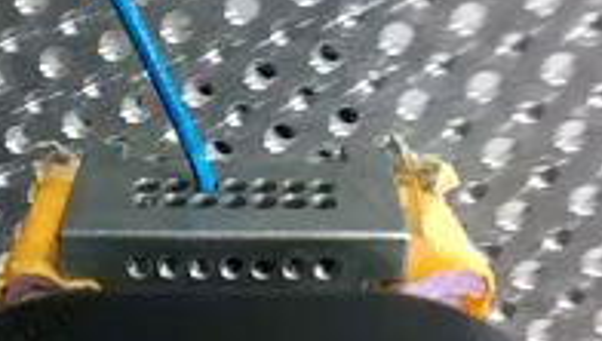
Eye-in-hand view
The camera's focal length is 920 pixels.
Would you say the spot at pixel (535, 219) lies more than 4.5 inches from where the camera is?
yes

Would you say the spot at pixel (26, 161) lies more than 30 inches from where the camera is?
no

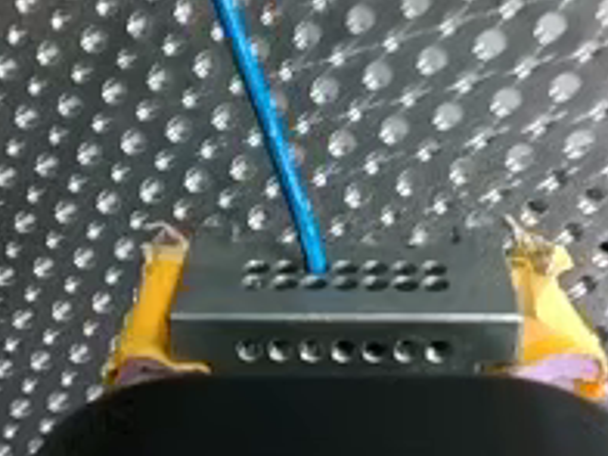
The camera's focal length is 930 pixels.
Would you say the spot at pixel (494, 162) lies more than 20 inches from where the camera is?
no

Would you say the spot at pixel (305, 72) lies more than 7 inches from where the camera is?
yes

